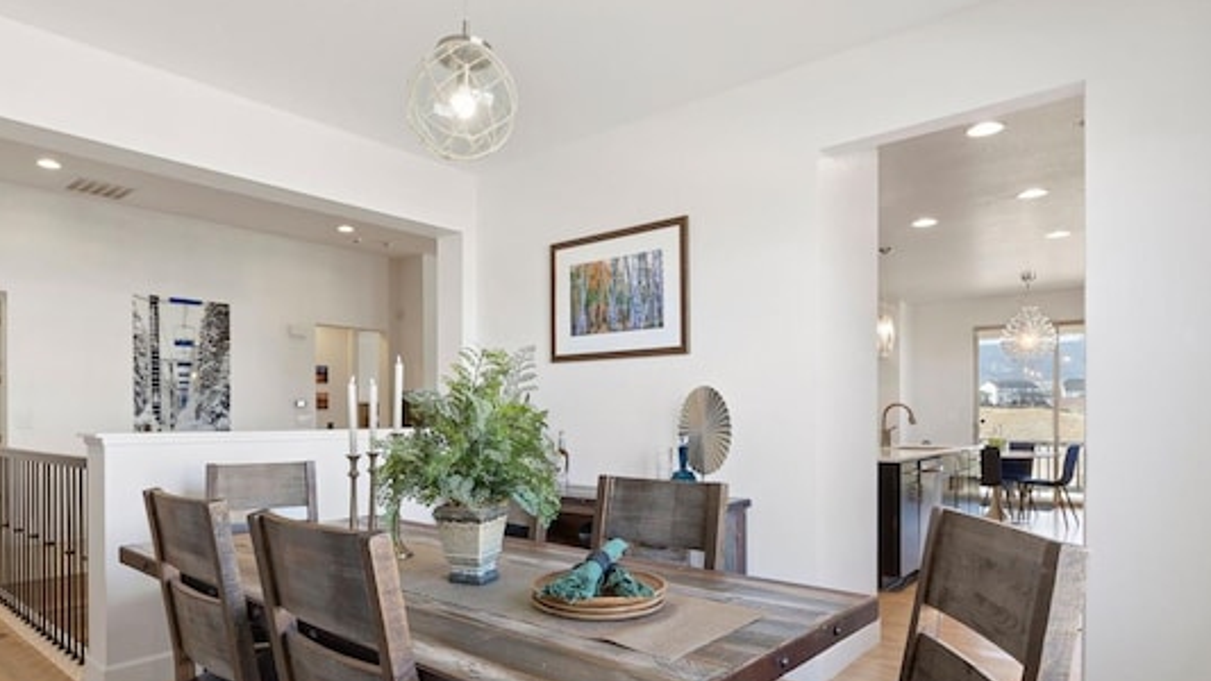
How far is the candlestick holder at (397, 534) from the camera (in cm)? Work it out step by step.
Opposite edges: (391, 503), (405, 560)
Real size ≈ 14.9 cm
Size in the image = √((405 − 391)² + (560 − 503)²) = 59 px
Focal length ≈ 730 px
Depth = focal length × real size ÷ size in the image = 730 × 14.9 ÷ 59 = 184.4 cm
